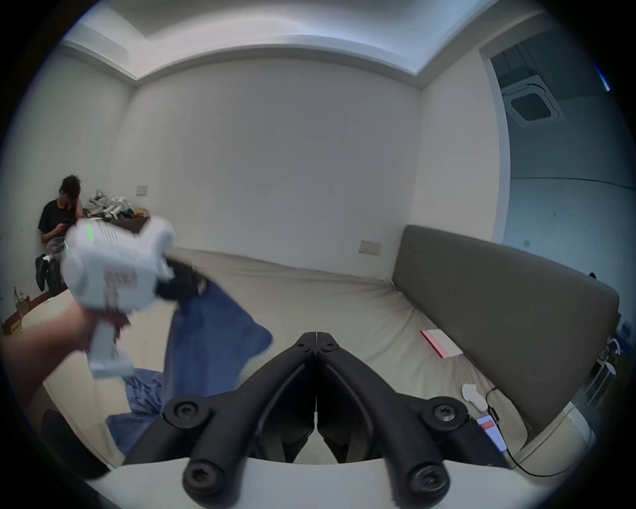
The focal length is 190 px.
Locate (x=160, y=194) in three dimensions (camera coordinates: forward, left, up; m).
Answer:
(1.248, 1.431, 0.545)

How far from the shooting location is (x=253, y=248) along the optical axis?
1.41m

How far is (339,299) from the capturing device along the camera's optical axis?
1.05m

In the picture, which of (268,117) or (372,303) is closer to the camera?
(372,303)

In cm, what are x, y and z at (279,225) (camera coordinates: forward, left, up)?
(138.6, 29.2, 22.2)

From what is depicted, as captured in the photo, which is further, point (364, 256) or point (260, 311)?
point (364, 256)

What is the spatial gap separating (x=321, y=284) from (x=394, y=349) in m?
0.65

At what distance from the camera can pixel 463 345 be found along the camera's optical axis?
24.36 inches

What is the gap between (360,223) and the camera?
1412 mm

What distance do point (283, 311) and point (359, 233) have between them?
88.0 centimetres

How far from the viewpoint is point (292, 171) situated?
1299 millimetres

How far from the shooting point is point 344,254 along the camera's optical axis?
1462mm

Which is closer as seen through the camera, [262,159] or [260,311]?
[260,311]

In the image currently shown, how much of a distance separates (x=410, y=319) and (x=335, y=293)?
1.548 feet

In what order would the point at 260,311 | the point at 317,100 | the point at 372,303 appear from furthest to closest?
the point at 317,100 → the point at 372,303 → the point at 260,311

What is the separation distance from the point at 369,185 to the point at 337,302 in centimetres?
91.4

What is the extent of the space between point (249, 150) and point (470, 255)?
5.176 feet

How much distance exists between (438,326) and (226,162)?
1.80 meters

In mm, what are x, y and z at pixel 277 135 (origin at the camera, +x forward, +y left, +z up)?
(1226, 312, 908)

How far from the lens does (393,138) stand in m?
1.26

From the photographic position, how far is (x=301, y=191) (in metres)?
1.34

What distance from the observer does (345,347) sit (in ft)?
2.12

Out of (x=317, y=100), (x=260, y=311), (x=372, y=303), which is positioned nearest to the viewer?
(x=260, y=311)
